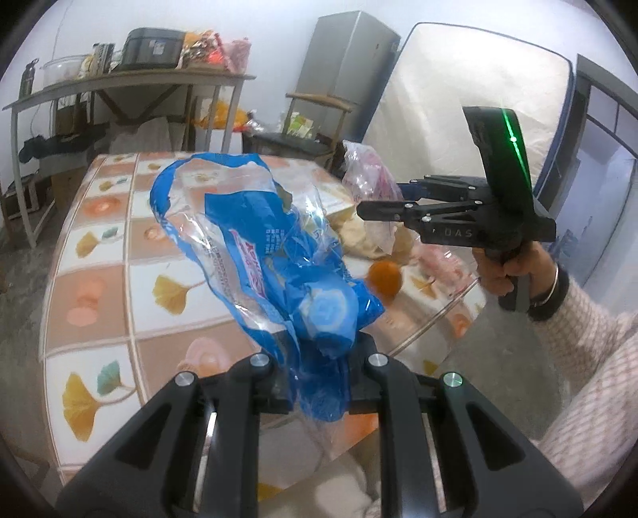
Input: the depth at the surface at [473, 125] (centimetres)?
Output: approx. 16.4cm
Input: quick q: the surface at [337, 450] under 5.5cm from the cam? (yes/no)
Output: no
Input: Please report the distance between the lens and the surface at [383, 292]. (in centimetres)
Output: approx. 27.5cm
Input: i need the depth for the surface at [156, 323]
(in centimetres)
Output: approx. 16.1cm
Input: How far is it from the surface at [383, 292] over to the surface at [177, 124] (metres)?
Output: approx. 1.533m
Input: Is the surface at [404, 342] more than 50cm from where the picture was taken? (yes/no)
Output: no
